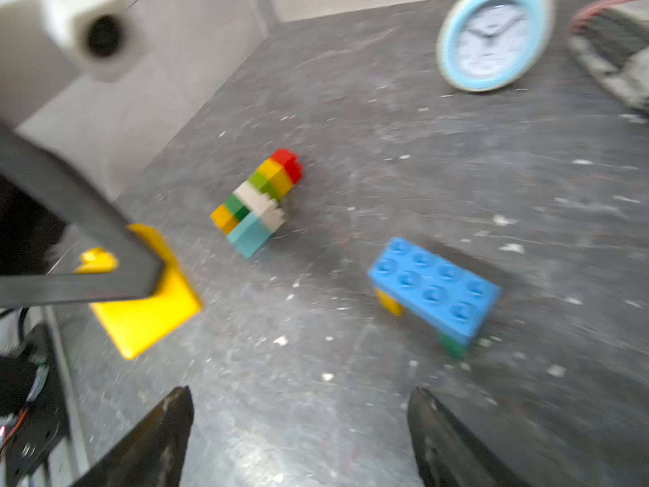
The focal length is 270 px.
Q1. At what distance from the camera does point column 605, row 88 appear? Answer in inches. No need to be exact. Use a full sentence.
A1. Point column 605, row 88 has a depth from the camera of 10 inches.

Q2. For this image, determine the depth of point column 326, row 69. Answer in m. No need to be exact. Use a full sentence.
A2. Point column 326, row 69 lies at roughly 0.45 metres from the camera.

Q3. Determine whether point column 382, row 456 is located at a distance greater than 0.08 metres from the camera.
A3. Yes

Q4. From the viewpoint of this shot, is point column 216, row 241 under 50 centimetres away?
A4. Yes

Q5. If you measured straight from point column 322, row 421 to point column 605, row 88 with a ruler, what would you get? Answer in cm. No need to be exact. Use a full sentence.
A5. distance from point column 322, row 421 to point column 605, row 88 is roughly 35 centimetres

